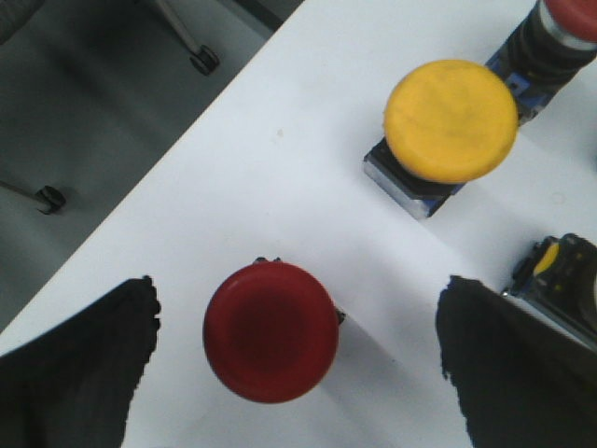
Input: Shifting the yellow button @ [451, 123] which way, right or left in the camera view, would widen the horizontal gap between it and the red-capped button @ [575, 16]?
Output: left
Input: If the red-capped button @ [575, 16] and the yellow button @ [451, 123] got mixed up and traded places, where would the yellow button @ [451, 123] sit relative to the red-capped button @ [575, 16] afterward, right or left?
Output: right
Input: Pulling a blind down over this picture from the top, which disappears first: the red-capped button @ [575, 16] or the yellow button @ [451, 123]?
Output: the red-capped button
